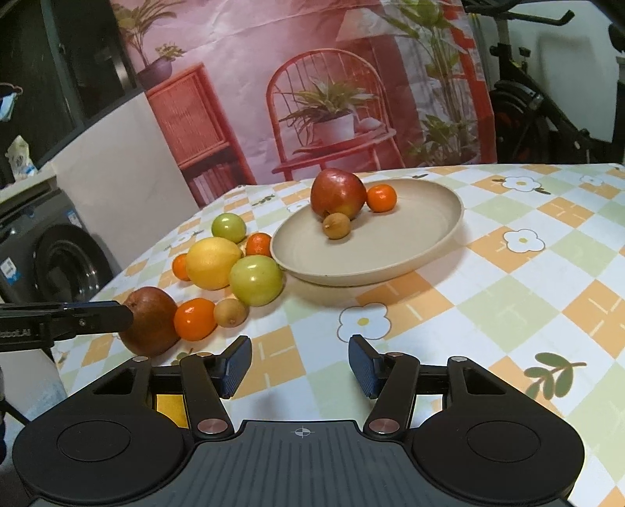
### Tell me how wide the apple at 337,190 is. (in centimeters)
6.3 cm

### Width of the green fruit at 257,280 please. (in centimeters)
4.8 cm

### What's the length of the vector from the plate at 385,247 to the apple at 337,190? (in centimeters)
8.2 cm

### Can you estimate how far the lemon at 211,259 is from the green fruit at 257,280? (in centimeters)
7.2 cm

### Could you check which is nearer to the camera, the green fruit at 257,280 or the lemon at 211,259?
The green fruit

